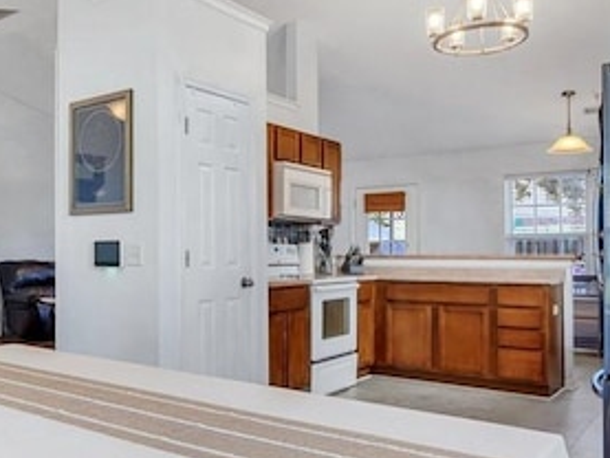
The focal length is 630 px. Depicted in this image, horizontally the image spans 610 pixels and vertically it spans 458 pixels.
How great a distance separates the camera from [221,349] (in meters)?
3.40

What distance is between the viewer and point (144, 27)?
3144mm

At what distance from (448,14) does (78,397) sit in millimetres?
4707

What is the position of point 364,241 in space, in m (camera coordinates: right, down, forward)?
(0.86, 0.21, 10.17)

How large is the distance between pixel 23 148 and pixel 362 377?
4603 millimetres

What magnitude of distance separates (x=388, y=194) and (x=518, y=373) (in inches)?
216

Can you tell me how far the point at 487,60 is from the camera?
6.38 meters

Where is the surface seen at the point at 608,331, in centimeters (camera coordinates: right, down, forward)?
(100, 35, 232)

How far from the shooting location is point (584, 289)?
796 centimetres

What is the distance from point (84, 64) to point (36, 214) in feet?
13.9

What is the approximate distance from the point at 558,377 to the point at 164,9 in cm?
380

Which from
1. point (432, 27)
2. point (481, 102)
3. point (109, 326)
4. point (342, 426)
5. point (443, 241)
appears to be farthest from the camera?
point (443, 241)

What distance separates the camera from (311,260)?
210 inches

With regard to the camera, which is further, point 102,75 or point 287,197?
point 287,197

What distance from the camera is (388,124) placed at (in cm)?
843

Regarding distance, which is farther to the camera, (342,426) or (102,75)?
(102,75)

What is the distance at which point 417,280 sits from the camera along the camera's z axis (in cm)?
524

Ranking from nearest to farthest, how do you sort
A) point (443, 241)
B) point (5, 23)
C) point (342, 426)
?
point (342, 426)
point (5, 23)
point (443, 241)

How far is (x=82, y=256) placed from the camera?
3342 mm

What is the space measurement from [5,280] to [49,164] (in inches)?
63.5

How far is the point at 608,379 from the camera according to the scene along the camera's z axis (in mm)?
2352

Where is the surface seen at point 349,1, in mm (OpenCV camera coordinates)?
(291, -1718, 4966)
